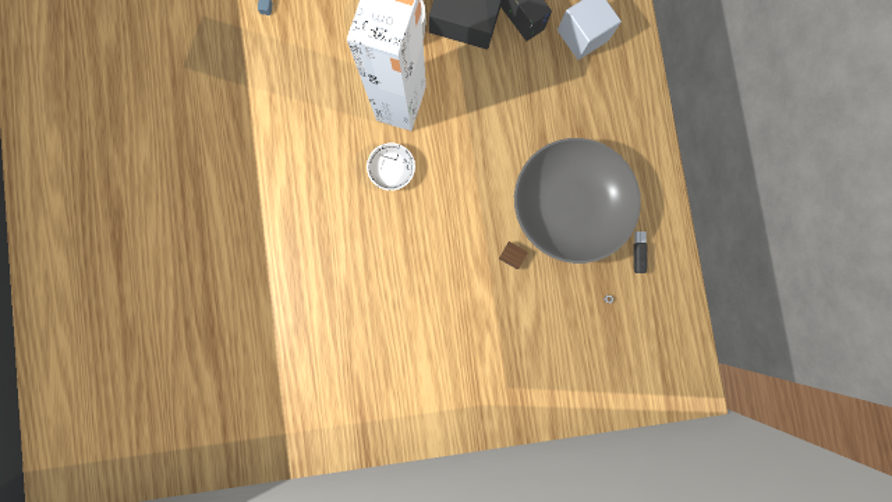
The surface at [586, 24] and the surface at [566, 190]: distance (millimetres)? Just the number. 207
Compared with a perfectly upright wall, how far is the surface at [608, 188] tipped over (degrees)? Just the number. 58
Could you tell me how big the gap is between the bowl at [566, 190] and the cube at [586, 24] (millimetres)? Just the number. 119
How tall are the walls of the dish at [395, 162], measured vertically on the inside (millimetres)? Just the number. 14
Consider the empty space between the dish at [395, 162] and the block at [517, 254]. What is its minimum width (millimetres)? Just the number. 148
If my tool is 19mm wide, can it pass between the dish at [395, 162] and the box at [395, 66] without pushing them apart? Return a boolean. True
